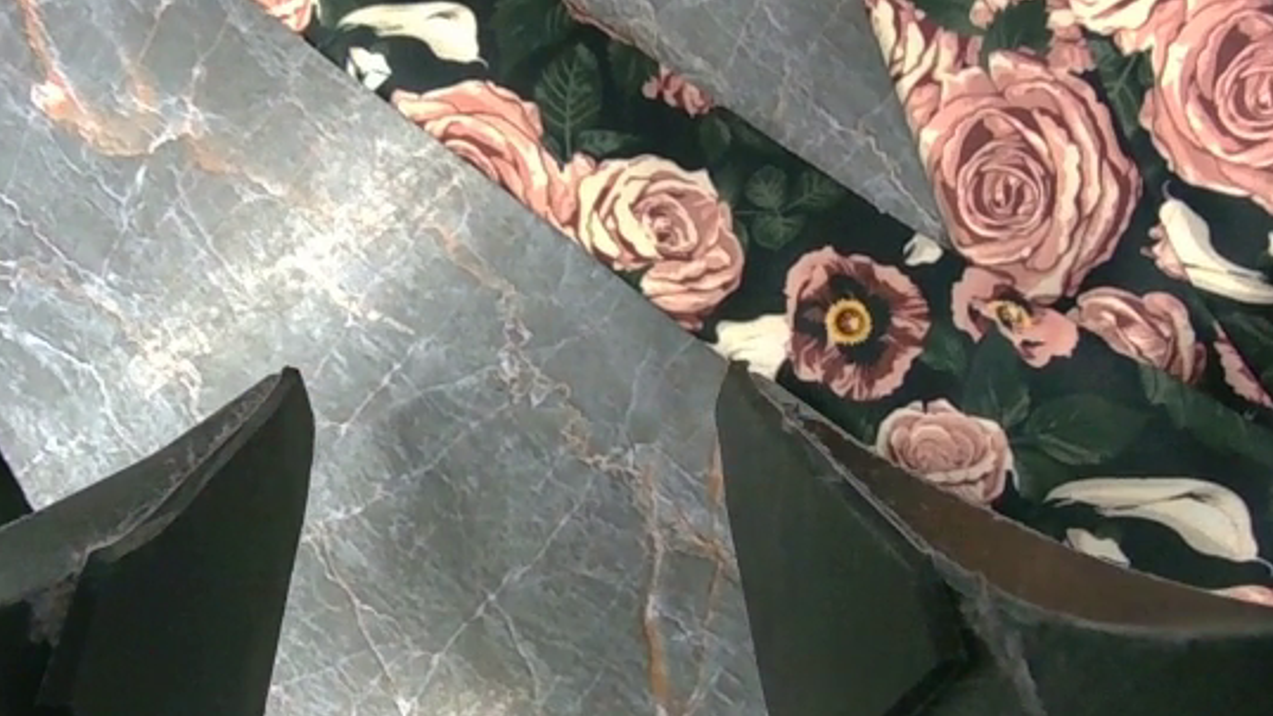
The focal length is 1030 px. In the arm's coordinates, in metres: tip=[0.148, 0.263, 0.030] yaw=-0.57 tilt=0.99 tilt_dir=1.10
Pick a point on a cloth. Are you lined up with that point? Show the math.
Cloth: pixel (1188, 363)
Going straight down, the gripper lands at: (534, 391)
Gap right in the picture ≈ 0.099 m
Gap up in the picture ≈ 0.004 m
Picture right, in the arm's axes = (cos(yaw), sin(yaw)) = (cos(-0.57), sin(-0.57)) = (0.842, -0.540)
Picture up, in the arm's axes = (-sin(yaw), cos(yaw)) = (0.540, 0.842)
Move = gap right * picture right + gap up * picture up = 0.099 * (0.842, -0.540) + 0.004 * (0.540, 0.842) = (0.086, -0.050) m
New position = tip + move = (0.148, 0.263) + (0.086, -0.050) = (0.234, 0.213) m
Distance to move = sqrt(0.086^2 + (-0.050)^2) = 0.099 m
Lined up (within 0.02 m)? 0.099 >= 0.02, so no
